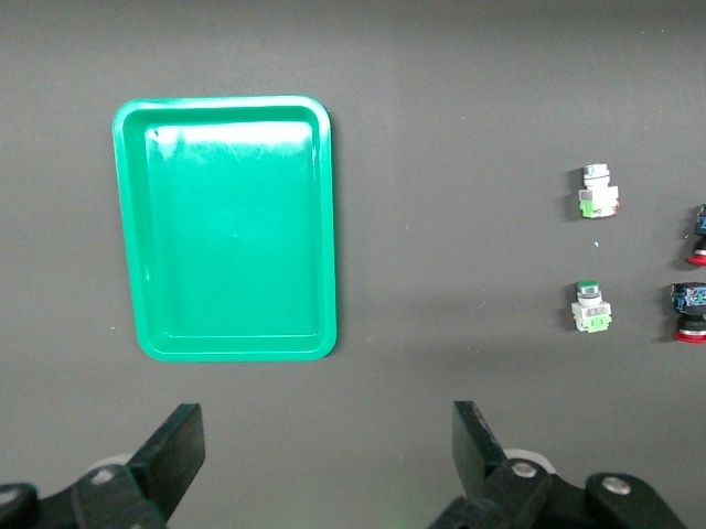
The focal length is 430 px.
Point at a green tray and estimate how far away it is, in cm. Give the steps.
Location: (226, 226)
Opposite edges: (221, 97), (229, 360)
Apparent span = sqrt((229 - 221)^2 + (360 - 97)^2) = 263 px
Physical span ≈ 33.2 cm
Distance = focal length * physical span / apparent span = 430 * 33.2 / 263 = 54.3 cm
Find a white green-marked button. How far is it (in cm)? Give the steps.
Location: (589, 306)
Opposite edges: (589, 283), (593, 332)
Apparent span = sqrt((593 - 589)^2 + (332 - 283)^2) = 49 px
Physical span ≈ 6.4 cm
Distance = focal length * physical span / apparent span = 430 * 6.4 / 49 = 56.2 cm
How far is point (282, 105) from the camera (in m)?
0.507
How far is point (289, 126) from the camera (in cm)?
53.3
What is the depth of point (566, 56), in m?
0.513
